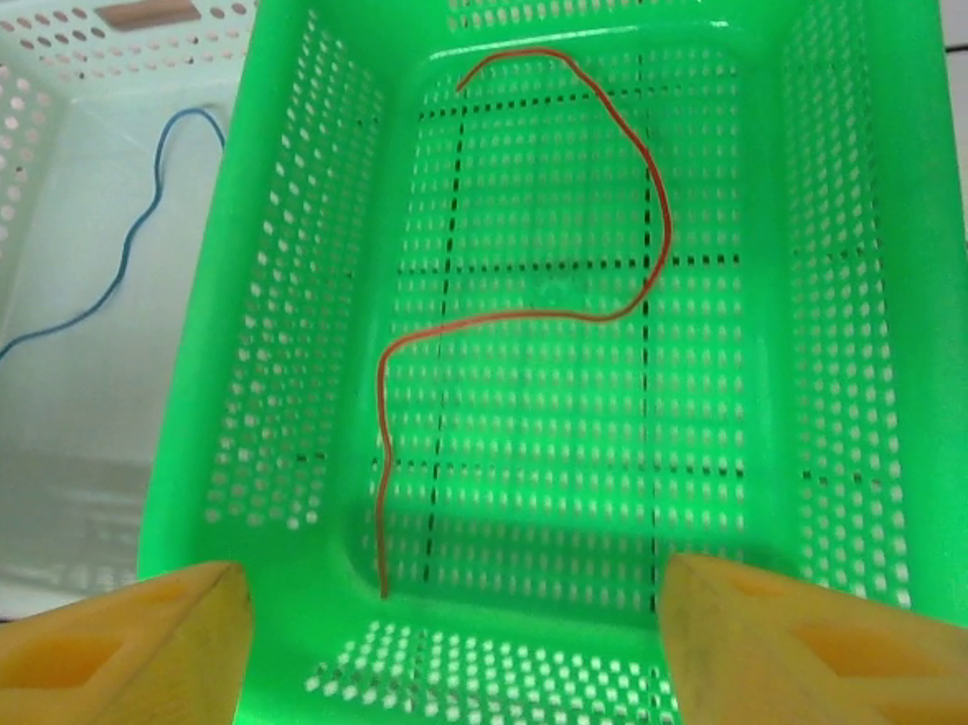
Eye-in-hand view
**Question:** Need to know: does aligning with the thin red coil at [617, 313] require a leftward move of the jaws?
**Answer:** no

**Question:** Relative to where the hand is now, is the green basket at [772, 416] left or right?
**Answer:** Right, judging by the image.

**Question:** Guess how far the thin red coil at [617, 313] is from the lens.
**Answer:** That's 30.2 cm.

**Question:** Teleop check — nudging the hand 9 cm forward, would it still be short of the green basket at [772, 416]?
**Answer:** yes

